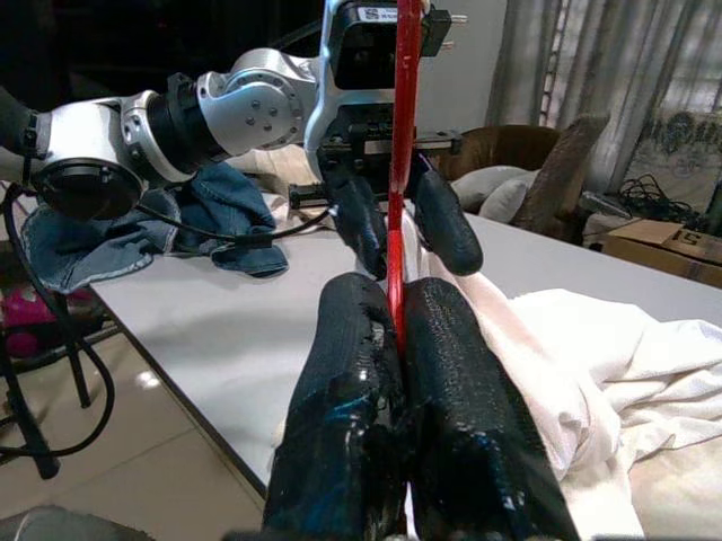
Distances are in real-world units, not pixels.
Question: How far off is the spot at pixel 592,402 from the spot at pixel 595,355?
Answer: 6.5 cm

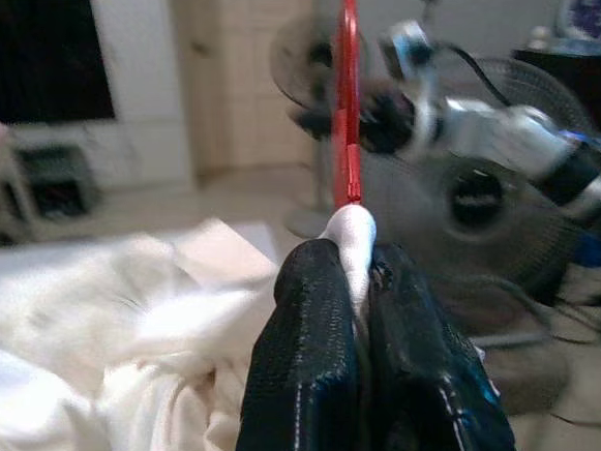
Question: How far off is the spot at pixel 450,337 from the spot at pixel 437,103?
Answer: 37.3 cm

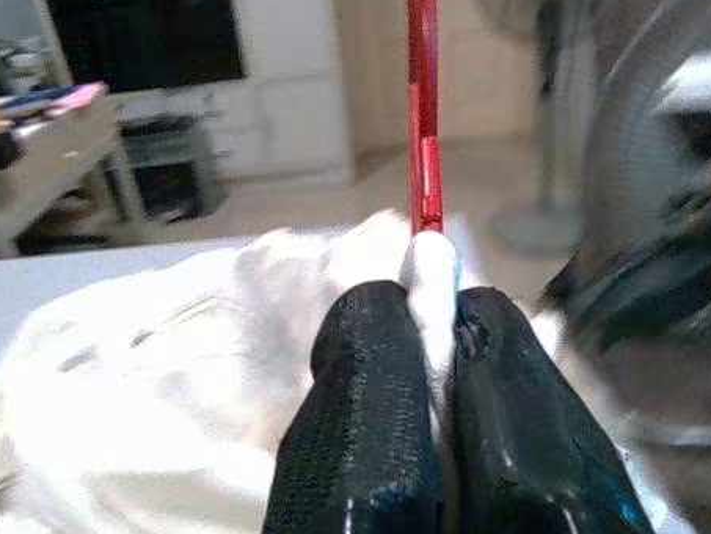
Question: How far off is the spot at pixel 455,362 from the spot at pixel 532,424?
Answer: 1.6 cm

